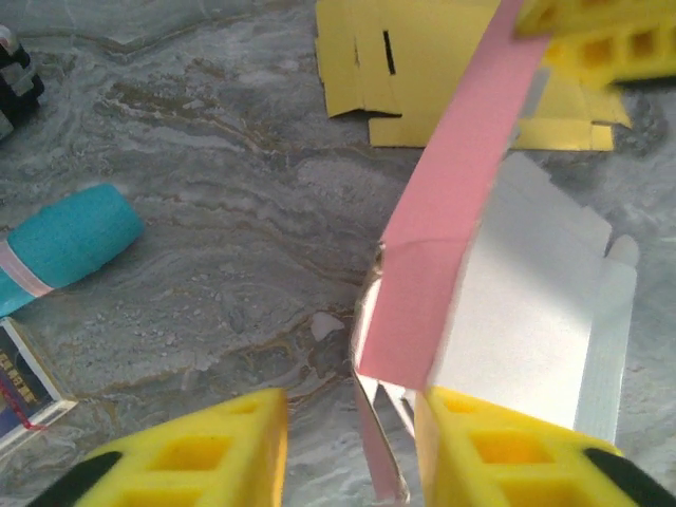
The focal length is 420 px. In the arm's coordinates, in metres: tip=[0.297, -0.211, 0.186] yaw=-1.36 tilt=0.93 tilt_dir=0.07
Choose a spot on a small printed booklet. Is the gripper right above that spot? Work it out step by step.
Small printed booklet: at (21, 386)
Where the gripper would land: (293, 441)
Gap right in the picture ≈ -0.144 m
Gap up in the picture ≈ 0.023 m
Picture right, in the arm's axes = (cos(yaw), sin(yaw)) = (cos(-1.36), sin(-1.36)) = (0.209, -0.978)
Picture up, in the arm's axes = (-sin(yaw), cos(yaw)) = (0.978, 0.209)
Move = gap right × picture right + gap up × picture up = -0.144 × (0.209, -0.978) + 0.023 × (0.978, 0.209) = (-0.008, 0.146) m
Goal = tip + move = (0.297, -0.211) + (-0.008, 0.146) = (0.289, -0.065) m
Distance to move = √((-0.008)² + 0.146²) = 0.146 m
Lined up (within 0.02 m)? 0.146 ≥ 0.02, so no
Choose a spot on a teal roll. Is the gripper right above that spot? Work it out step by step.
Teal roll: at (69, 248)
Where the gripper would land: (293, 441)
Gap right in the picture ≈ -0.133 m
Gap up in the picture ≈ 0.093 m
Picture right, in the arm's axes = (cos(yaw), sin(yaw)) = (cos(-1.36), sin(-1.36)) = (0.209, -0.978)
Picture up, in the arm's axes = (-sin(yaw), cos(yaw)) = (0.978, 0.209)
Move = gap right × picture right + gap up × picture up = -0.133 × (0.209, -0.978) + 0.093 × (0.978, 0.209) = (0.063, 0.150) m
Goal = tip + move = (0.297, -0.211) + (0.063, 0.150) = (0.360, -0.061) m
Distance to move = √(0.063² + 0.150²) = 0.163 m
Lined up (within 0.02 m)? 0.163 ≥ 0.02, so no
